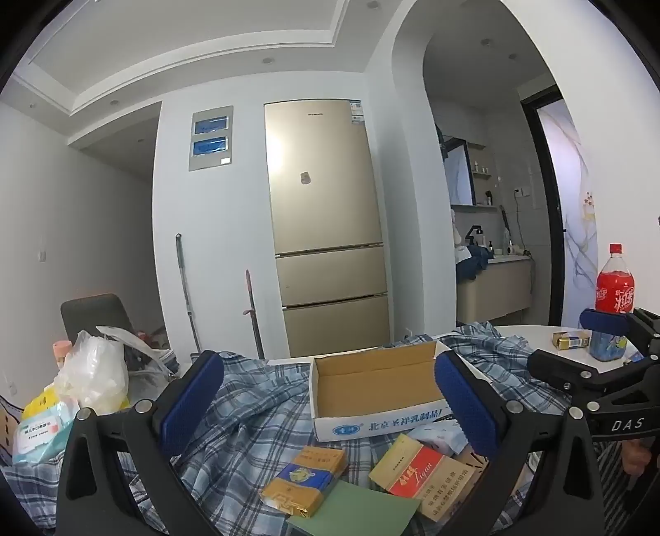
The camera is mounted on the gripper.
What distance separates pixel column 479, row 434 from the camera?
Approx. 2.4 in.

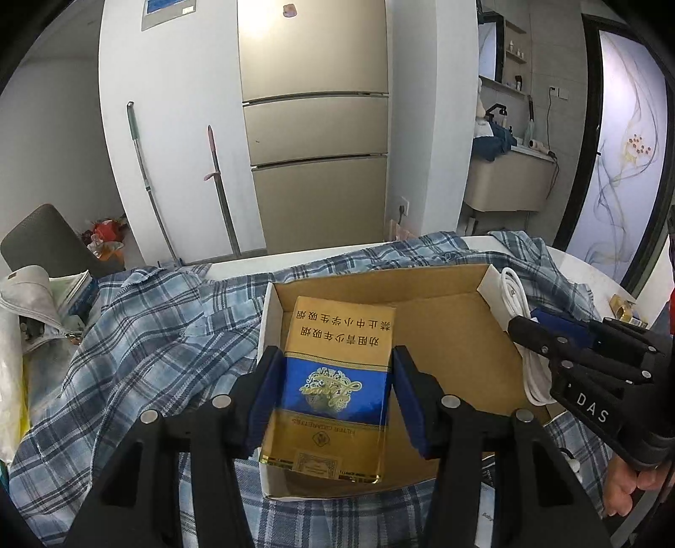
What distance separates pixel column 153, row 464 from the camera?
Approx. 1.7 in.

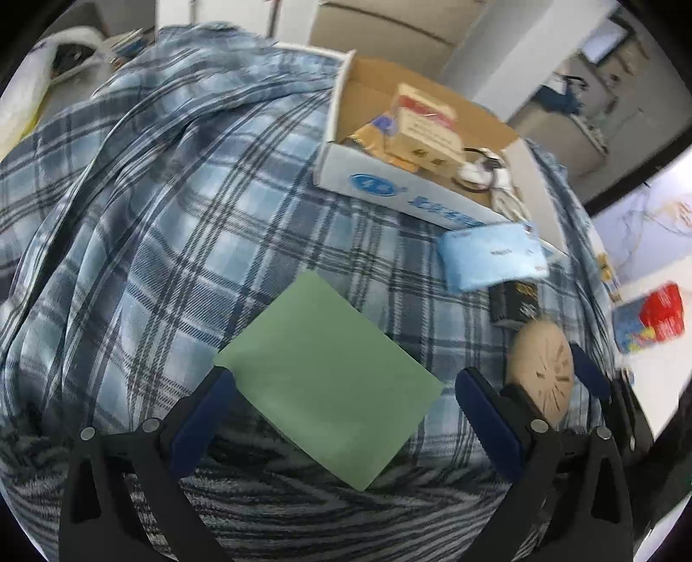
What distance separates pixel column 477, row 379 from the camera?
Approx. 3.7 in.

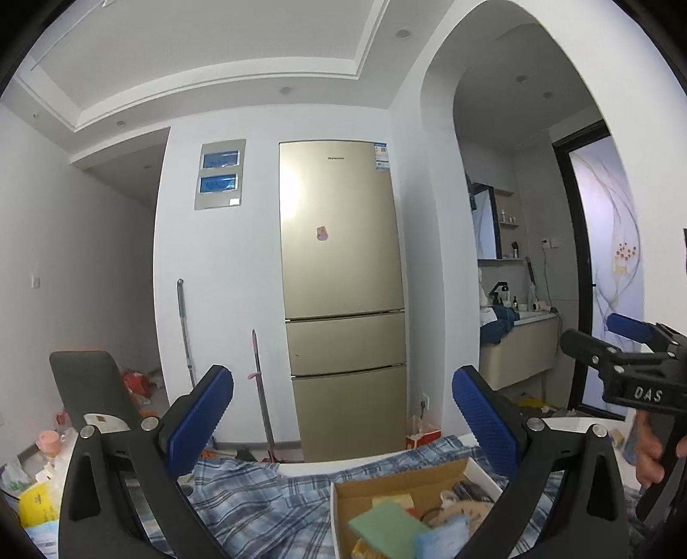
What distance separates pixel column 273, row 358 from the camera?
Approx. 61.4 in.

